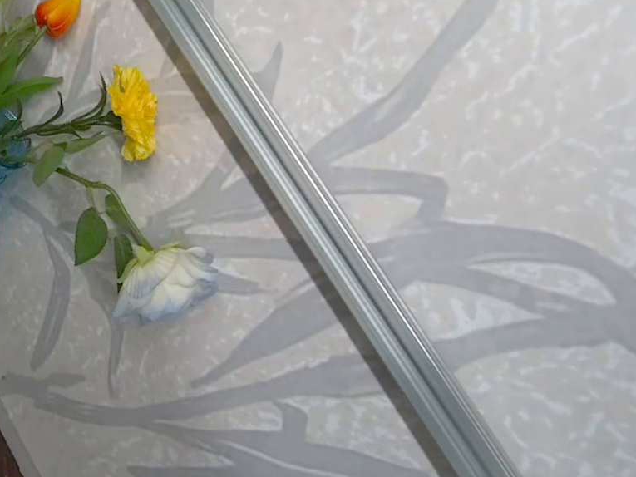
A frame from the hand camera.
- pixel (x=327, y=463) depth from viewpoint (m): 0.512
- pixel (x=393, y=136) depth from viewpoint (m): 0.455
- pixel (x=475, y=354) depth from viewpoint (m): 0.476
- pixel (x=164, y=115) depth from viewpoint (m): 0.478
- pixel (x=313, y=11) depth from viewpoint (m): 0.444
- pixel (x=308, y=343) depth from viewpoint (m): 0.496
